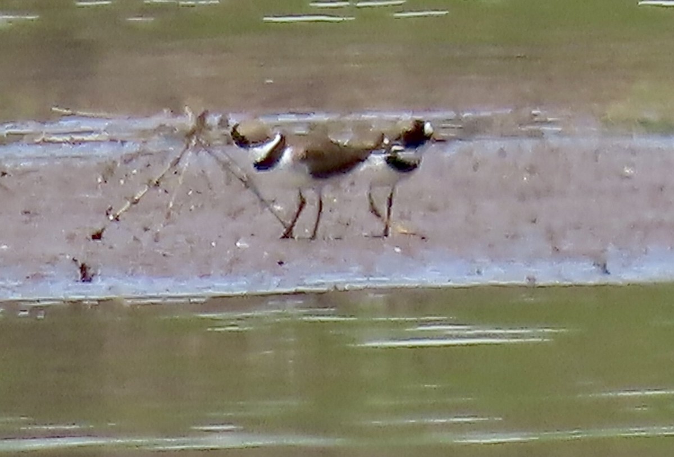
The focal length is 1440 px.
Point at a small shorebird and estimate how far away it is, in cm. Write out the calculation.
Position in the image: (303, 160)
Edge pixels: (233, 141), (353, 170)
Apparent size = sqrt((353 - 233)^2 + (170 - 141)^2) = 123 px
Real size: about 13.5 cm
Depth = focal length * real size / apparent size = 1440 * 13.5 / 123 = 158.0 cm
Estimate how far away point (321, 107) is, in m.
1.61
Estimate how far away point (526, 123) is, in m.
1.62
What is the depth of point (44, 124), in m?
1.60
